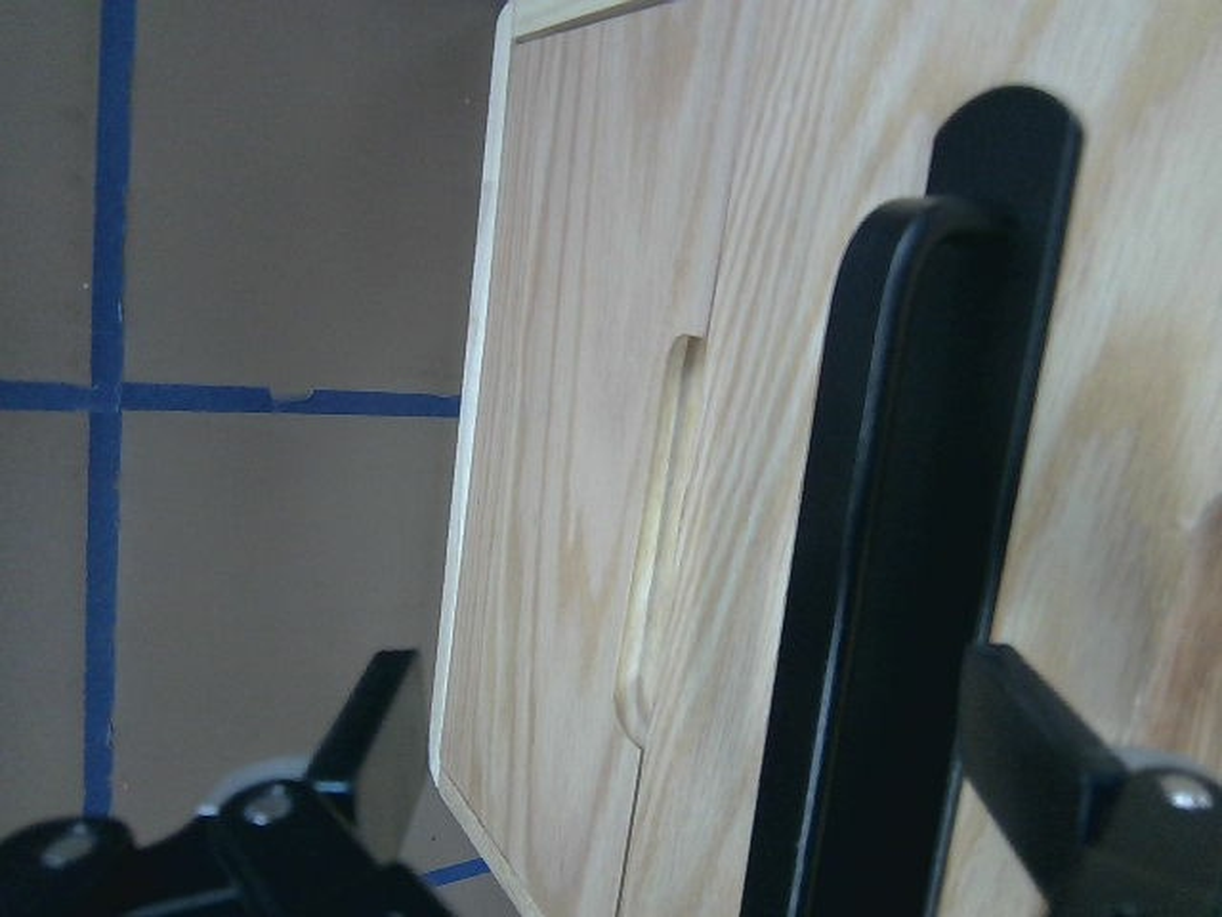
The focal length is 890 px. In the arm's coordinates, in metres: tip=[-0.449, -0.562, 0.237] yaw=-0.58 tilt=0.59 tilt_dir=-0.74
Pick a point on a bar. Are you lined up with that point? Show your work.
Bar: at (858, 575)
Spot straight below the gripper: (335, 410)
Error right in the picture ≈ 0.022 m
Error up in the picture ≈ 0.019 m (measured parallel to the ground, though from here the point appears below the landing spot)
Picture right, in the arm's axes = (cos(yaw), sin(yaw)) = (cos(-0.58), sin(-0.58)) = (0.836, -0.548)
Picture up, in the arm's axes = (-sin(yaw), cos(yaw)) = (0.548, 0.836)
Move = error right × picture right + error up × picture up = 0.022 × (0.836, -0.548) + 0.019 × (0.548, 0.836) = (0.029, 0.004) m
Goal = tip + move = (-0.449, -0.562) + (0.029, 0.004) = (-0.420, -0.558) m
Length of the move = √(0.029² + 0.004²) = 0.029 m
Lined up (within 0.02 m)? 0.029 ≥ 0.02, so no
